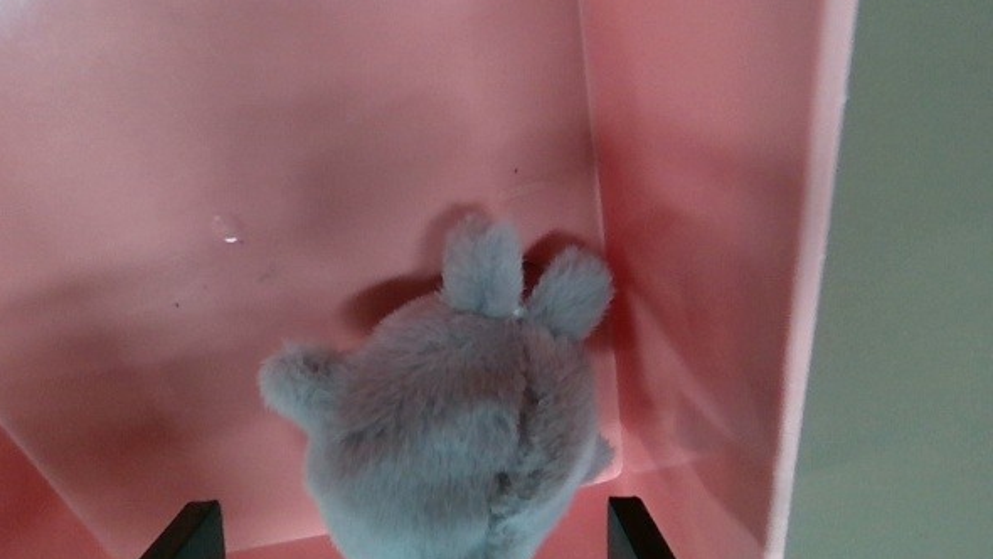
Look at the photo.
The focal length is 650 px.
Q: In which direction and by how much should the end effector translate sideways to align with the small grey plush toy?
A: 1.0 cm right
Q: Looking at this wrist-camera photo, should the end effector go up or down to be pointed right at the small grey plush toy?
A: Up
